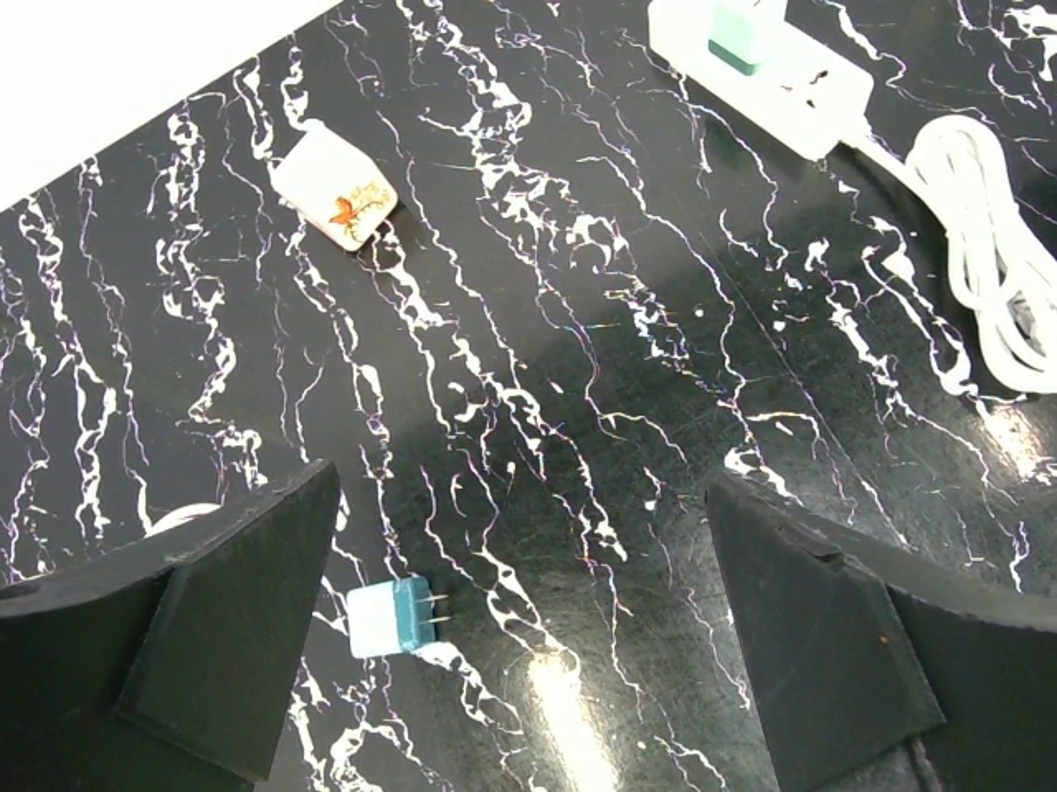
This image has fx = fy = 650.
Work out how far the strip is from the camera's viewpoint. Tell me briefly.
Close to 39.7 cm.
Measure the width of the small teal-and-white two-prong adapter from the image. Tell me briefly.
The small teal-and-white two-prong adapter: about 5.1 cm.
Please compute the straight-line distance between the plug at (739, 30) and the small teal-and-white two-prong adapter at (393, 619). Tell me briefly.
Around 40.8 cm.
